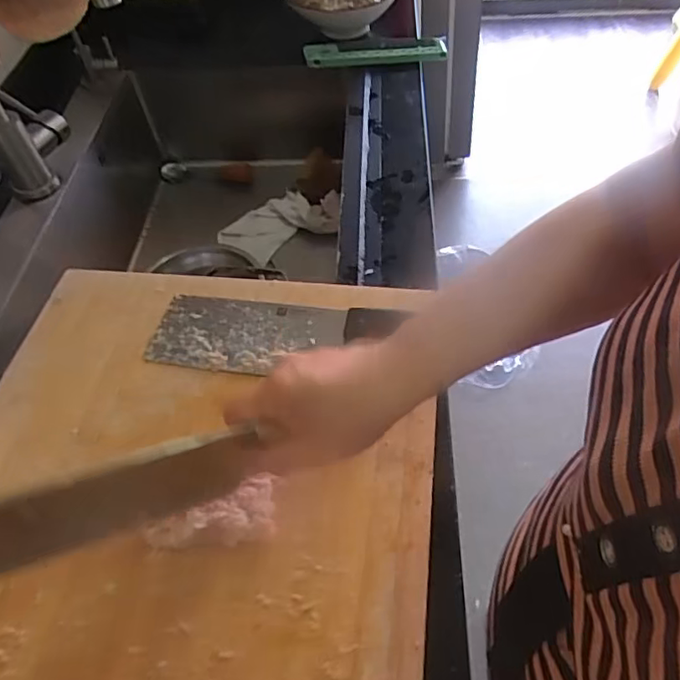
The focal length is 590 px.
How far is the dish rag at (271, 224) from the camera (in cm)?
90.6
